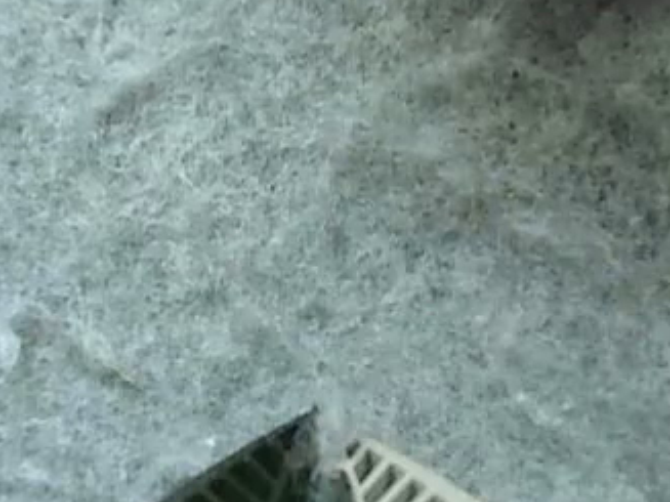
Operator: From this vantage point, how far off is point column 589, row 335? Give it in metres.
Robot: 0.132 metres
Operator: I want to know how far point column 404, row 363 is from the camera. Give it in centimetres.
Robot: 13.6 centimetres
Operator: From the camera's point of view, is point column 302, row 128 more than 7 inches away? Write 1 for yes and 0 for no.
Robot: 0
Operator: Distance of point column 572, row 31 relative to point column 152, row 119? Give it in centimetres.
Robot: 6.6 centimetres
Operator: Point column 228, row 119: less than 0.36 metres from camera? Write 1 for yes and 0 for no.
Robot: 1
